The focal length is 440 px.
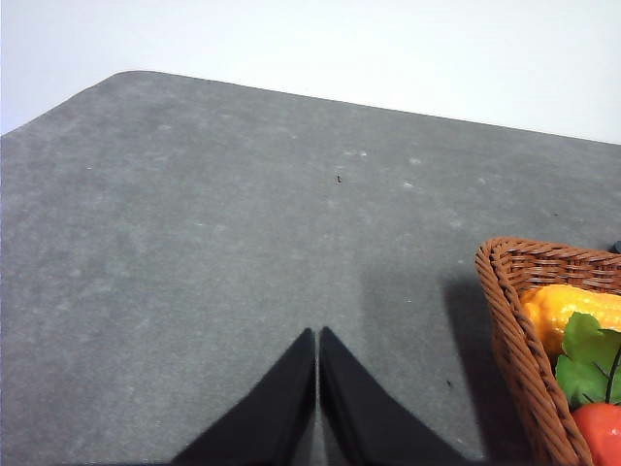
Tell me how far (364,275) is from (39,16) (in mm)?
669

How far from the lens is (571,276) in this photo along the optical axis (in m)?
0.299

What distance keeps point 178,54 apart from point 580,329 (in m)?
0.678

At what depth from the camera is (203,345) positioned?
269 mm

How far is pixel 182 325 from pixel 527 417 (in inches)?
7.85

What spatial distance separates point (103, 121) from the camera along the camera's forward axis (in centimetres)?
51.6

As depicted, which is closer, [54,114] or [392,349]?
[392,349]

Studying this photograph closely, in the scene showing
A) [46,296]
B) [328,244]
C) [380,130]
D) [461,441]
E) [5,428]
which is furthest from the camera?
[380,130]

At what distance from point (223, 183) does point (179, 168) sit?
0.170 feet

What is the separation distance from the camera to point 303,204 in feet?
1.402

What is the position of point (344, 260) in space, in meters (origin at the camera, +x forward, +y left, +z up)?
(0.362, -0.018, -0.023)

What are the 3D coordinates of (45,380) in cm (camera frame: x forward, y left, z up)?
(23.3, 14.6, -7.8)

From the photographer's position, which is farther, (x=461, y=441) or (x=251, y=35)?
(x=251, y=35)

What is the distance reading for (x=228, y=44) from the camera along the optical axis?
68.7 centimetres

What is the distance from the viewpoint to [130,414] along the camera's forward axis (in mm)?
225

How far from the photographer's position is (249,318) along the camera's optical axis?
0.292 m

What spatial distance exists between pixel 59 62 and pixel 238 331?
0.649m

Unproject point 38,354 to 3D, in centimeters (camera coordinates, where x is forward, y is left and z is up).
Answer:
(24.5, 15.8, -6.8)

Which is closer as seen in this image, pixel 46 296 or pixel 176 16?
pixel 46 296

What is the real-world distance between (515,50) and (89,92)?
0.617 metres

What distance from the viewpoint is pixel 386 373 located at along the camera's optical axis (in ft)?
0.890

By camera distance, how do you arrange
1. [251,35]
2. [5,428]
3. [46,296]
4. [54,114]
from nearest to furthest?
[5,428], [46,296], [54,114], [251,35]

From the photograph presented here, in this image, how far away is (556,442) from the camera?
17.3cm
